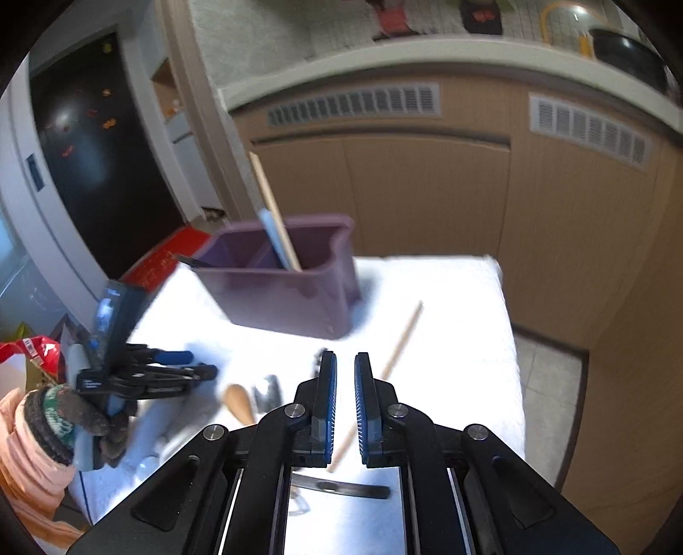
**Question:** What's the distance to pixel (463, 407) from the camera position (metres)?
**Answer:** I'd say 0.207m.

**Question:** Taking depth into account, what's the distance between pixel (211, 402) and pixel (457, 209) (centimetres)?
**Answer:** Estimated: 64.8cm.

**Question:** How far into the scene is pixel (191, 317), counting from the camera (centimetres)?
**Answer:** About 37.3cm from the camera.

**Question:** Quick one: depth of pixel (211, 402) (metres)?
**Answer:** Close to 0.259m.

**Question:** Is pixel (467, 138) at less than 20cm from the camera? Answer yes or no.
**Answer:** No.

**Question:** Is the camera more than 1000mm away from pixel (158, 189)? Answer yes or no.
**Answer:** Yes.

